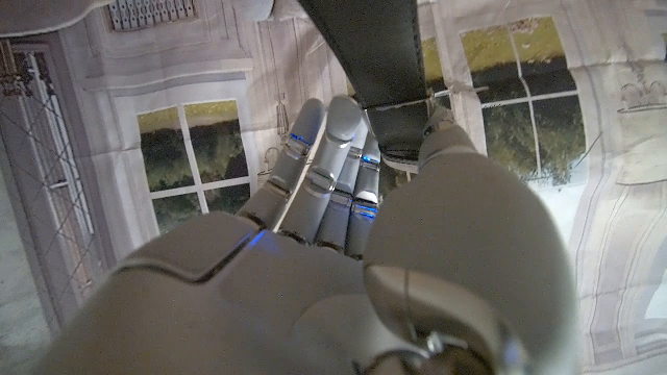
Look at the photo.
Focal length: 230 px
How far is the spot at pixel (490,49) from where the picture was taken? 366 mm
What's the camera depth reading for the spot at pixel (613,213)? 384 mm
At what distance from the camera does the spot at pixel (499,30) appear? 370 mm
Does the spot at pixel (91,208) or the spot at pixel (593,329) sit farther from the camera? the spot at pixel (593,329)
How far off is the spot at pixel (288,98) from whoever took this picture? 389 mm
is the camera less than 200 mm away from the spot at pixel (285,51)
Yes or no? no
